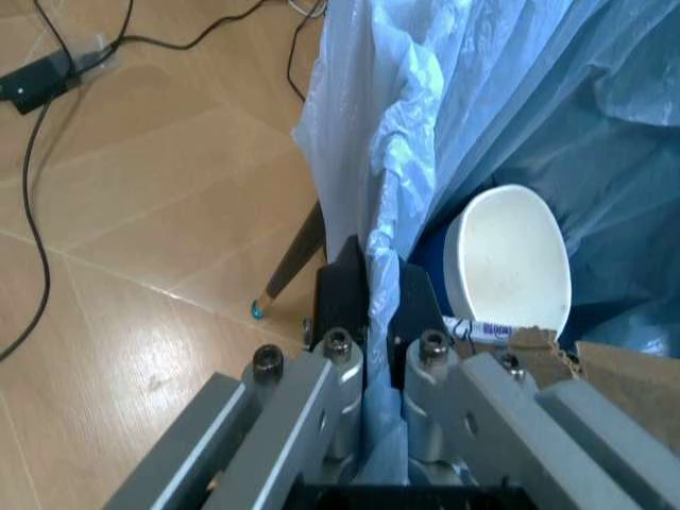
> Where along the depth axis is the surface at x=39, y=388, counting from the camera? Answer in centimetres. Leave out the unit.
57.7
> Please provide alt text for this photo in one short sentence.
A gripper pinches the edge of a translucent blue plastic bag above a wooden floor.
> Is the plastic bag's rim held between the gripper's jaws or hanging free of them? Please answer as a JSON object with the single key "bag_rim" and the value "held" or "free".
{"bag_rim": "held"}
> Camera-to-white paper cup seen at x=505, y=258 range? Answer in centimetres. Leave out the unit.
22.4
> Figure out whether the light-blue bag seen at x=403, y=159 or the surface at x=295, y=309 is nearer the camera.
light-blue bag seen at x=403, y=159
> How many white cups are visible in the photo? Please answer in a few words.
One white cup.
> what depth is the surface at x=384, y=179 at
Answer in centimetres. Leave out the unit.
10.6
